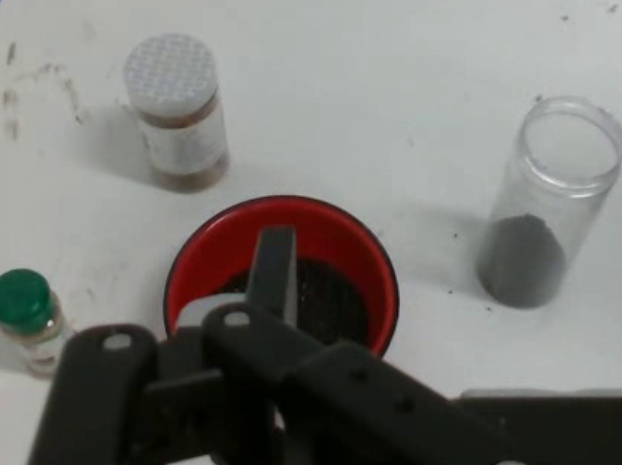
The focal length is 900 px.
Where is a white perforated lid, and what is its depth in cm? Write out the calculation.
Position in the image: (170, 69)
Opposite edges: (127, 85), (213, 67)
Span in the image = √((213 - 127)² + (85 - 67)²) = 88 px
Actual span ≈ 6.1 cm
Distance from the camera = focal length × actual span / span in the image = 900 × 6.1 / 88 = 62.4 cm
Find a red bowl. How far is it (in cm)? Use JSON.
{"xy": [333, 236], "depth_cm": 65.0}
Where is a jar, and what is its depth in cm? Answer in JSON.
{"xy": [24, 307], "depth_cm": 55.0}
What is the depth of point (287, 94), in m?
0.78
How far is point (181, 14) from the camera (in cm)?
82.5
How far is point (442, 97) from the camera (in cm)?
77.7
